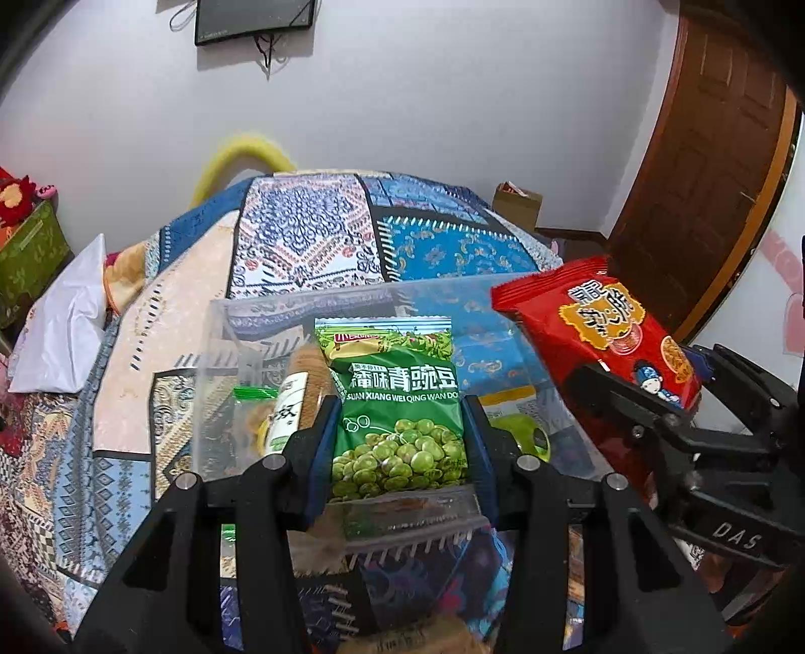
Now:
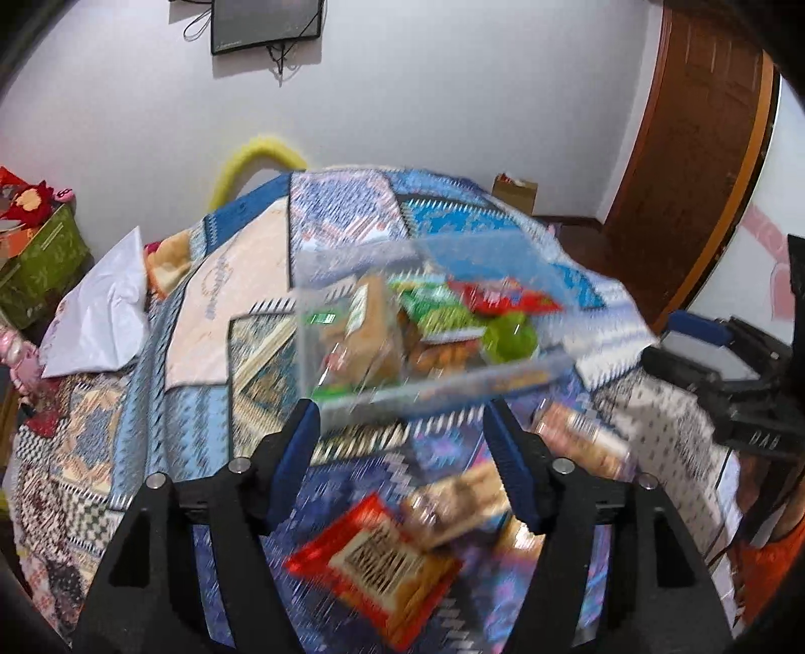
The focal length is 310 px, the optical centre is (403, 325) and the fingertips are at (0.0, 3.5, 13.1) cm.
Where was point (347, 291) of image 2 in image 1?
[291, 348]
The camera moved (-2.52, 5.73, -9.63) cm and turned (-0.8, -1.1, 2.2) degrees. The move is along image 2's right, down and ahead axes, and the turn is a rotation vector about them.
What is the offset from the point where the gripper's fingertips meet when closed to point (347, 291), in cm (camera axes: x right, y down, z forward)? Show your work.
Match in image 1: (291, 348)
Lens distortion: small
With the camera's turn undone = (291, 348) rotated by (0.8, 1.1, -2.2) degrees = (299, 348)
Disparity in y = 348 − 291 = 57 px
Pixels from centre = 348 − 325 = 23 px
Depth = (focal length × move down − pixels from centre × move ahead) / disparity = (310 × 5.73 − 23 × (-9.63)) / 57 = (1776.3 − (-221.49)) / 57 = 1997.79 / 57 = 35.0 cm
Right of the camera = (x − centre x) × depth / focal length = (347 − 403) × 35.0 / 310 = -6.3 cm
Down from the camera = (y − centre y) × depth / focal length = (291 − 325) × 35.0 / 310 = -3.8 cm
From the fingertips = (right, down, depth) − fingertips = (-6.3, -3.8, 35.0) − (0.0, 3.5, 13.1) = (-6.3, -7.3, 21.9) cm
Between the fingers? no
